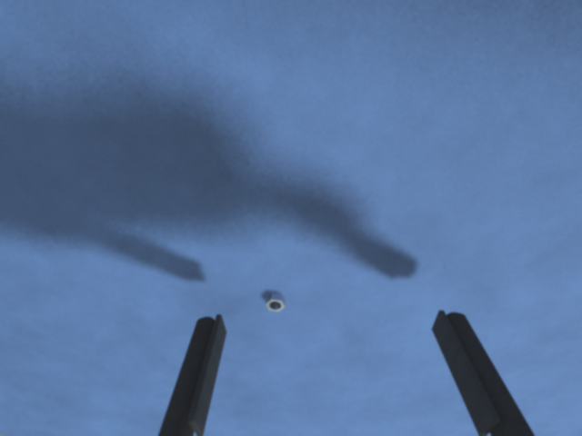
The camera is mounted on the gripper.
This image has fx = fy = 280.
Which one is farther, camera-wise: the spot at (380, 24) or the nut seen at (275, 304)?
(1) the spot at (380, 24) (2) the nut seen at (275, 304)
2
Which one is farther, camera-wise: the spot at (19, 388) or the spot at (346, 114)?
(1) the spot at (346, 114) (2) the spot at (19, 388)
2
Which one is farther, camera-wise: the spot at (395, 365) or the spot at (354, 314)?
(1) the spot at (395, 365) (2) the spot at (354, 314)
1
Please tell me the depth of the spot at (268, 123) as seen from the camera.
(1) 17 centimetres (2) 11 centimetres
2
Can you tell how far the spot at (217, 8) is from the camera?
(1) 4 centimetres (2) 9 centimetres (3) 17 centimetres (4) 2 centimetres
2
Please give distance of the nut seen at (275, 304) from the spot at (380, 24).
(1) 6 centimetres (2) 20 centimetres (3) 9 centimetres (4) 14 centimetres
4
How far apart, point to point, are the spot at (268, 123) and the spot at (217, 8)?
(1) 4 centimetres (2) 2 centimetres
1
